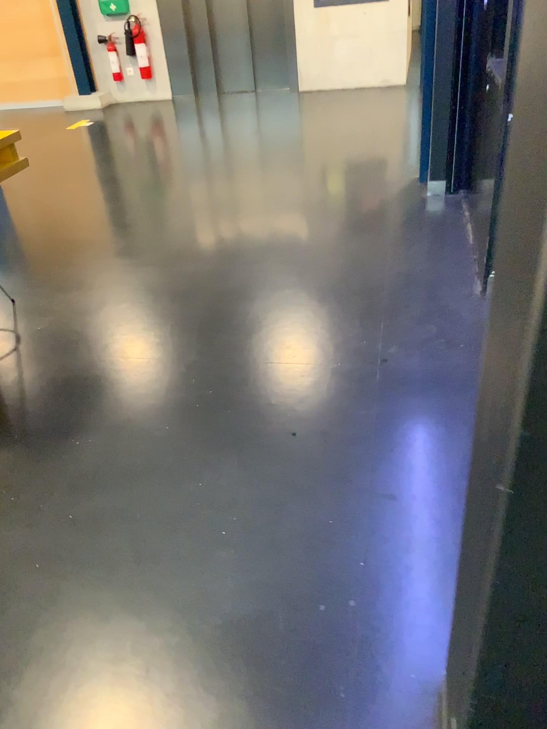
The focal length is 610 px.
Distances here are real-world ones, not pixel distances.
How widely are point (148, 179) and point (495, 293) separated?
423 centimetres

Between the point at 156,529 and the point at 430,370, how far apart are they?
3.67 ft

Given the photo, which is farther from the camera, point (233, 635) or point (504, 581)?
point (233, 635)

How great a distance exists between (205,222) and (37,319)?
1.27m

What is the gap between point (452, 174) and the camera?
3793 mm

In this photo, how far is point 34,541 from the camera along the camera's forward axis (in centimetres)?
171

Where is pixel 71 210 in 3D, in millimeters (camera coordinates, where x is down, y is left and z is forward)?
(-1005, 1384, 4168)

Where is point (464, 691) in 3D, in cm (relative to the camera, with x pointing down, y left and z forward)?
(50, -29, 90)

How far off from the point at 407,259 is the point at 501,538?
248 cm

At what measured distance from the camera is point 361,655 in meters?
1.33

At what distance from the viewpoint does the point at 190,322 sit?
268 cm

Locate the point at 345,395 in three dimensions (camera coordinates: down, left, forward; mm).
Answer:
(138, -255, 2129)

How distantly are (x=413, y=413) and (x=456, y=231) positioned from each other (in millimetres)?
1603

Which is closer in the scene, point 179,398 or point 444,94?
point 179,398

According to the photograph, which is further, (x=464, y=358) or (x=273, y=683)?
(x=464, y=358)

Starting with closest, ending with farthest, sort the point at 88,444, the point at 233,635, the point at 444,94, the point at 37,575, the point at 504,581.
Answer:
the point at 504,581
the point at 233,635
the point at 37,575
the point at 88,444
the point at 444,94

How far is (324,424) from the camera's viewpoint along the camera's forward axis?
6.60 feet

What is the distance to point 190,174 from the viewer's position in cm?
454

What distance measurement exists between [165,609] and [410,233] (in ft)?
7.91

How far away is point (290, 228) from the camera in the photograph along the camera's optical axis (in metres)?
3.49

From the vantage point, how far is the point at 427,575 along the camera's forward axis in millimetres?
1492

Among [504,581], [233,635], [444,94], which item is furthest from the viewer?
[444,94]

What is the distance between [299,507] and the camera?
5.64 feet
